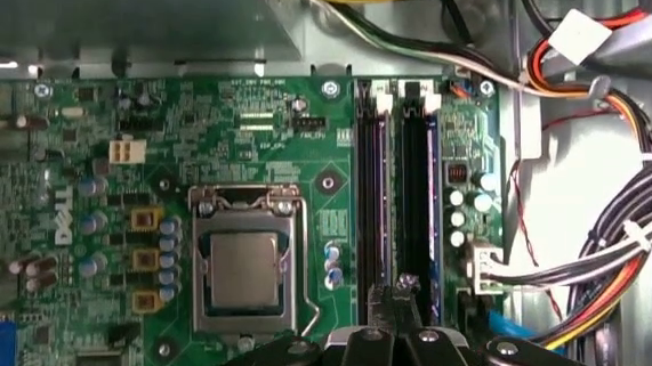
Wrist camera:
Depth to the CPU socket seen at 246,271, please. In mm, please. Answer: About 200 mm.
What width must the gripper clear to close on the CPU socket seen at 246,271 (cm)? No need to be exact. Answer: That'd be about 4 cm.
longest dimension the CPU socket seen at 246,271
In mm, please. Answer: I'd put the CPU socket seen at 246,271 at 65 mm.
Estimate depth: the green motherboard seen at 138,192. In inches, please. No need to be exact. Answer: Roughly 8 in from the viewpoint.
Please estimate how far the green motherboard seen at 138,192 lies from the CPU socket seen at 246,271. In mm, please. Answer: 62 mm or so.
